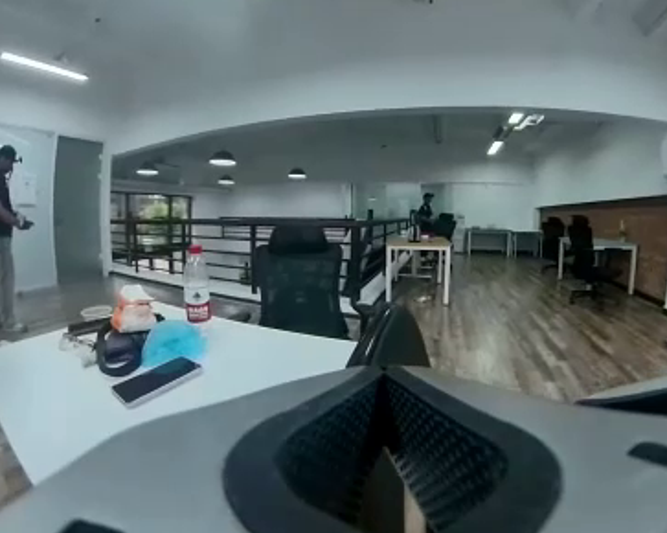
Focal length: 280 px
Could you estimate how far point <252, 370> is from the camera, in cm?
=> Its depth is about 58.6 cm.
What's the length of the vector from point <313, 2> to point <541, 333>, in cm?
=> About 431.2 cm, straight-line.
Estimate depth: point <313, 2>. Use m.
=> About 2.368 m.
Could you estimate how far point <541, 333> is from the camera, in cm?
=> Point <541, 333> sits about 217.2 cm away.
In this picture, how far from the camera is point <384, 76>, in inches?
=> It's roughly 96.6 in from the lens.
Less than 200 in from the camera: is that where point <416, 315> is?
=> Yes.
